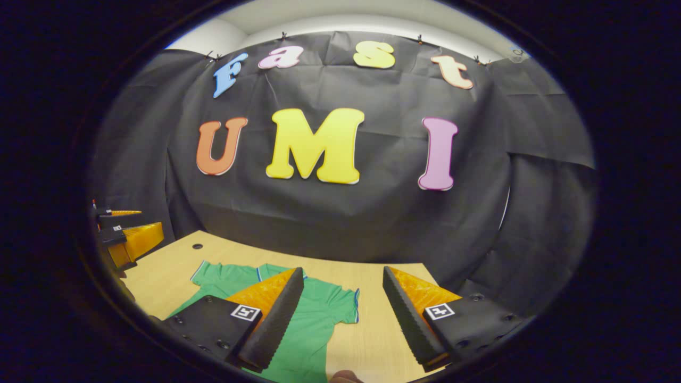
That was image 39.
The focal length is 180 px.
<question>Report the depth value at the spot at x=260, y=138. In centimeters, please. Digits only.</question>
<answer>57.4</answer>
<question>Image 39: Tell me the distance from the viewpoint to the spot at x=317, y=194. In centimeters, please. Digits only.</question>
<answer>58.9</answer>
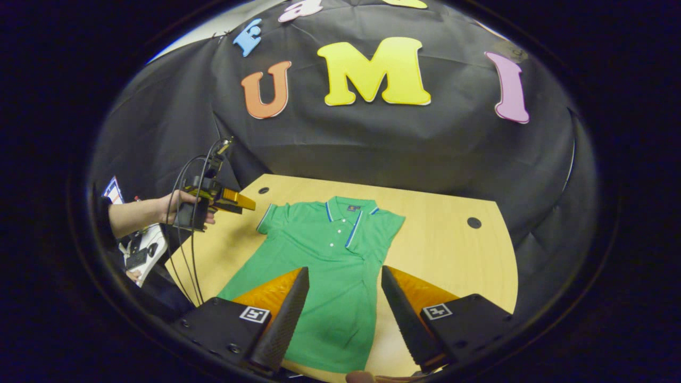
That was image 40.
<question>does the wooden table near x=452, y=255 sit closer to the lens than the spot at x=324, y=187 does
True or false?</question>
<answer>True.</answer>
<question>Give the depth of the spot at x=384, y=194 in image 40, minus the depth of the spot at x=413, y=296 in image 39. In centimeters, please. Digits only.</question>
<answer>53.3</answer>
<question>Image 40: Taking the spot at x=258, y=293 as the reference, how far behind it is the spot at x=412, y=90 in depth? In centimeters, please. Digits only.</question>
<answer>28.7</answer>
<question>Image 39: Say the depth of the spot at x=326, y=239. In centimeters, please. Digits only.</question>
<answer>62.6</answer>
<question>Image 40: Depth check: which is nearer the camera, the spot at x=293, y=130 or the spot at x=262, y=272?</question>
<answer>spot at x=262, y=272</answer>
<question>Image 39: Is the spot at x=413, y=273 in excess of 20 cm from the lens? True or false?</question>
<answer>True.</answer>
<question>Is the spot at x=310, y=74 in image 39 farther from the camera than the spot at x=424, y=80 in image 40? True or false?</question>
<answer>True.</answer>
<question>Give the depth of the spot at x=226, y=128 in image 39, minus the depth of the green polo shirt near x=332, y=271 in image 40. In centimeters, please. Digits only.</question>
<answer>20.7</answer>
